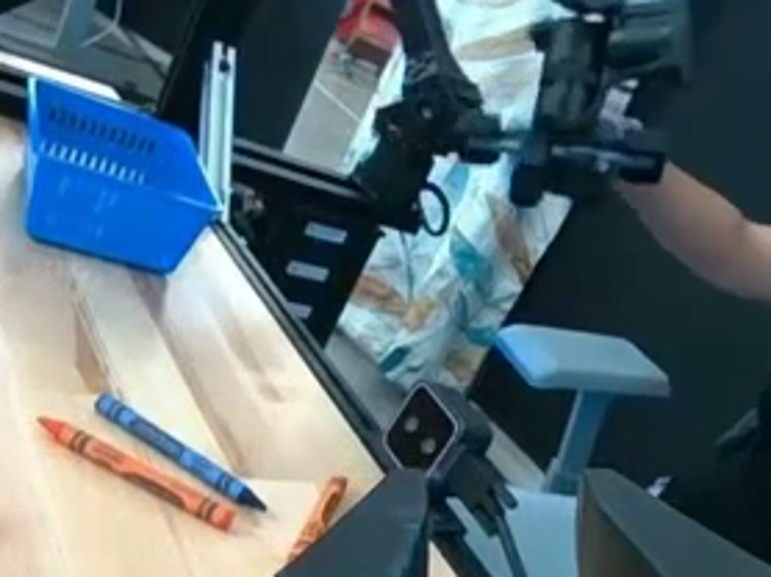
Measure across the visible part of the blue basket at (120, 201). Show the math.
Real size: about 10.8 cm
Edge pixels: (30, 157), (217, 208)
Apparent size = sqrt((217 - 30)^2 + (208 - 157)^2) = 194 px
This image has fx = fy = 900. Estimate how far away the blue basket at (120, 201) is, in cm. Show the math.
Distance = focal length * real size / apparent size = 900 * 10.8 / 194 = 50.1 cm
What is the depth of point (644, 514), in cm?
8.8
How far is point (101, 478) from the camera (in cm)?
38.0
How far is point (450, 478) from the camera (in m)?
0.466
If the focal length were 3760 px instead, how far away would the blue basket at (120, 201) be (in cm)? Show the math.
Distance = focal length * real size / apparent size = 3760 * 10.8 / 194 = 209.3 cm
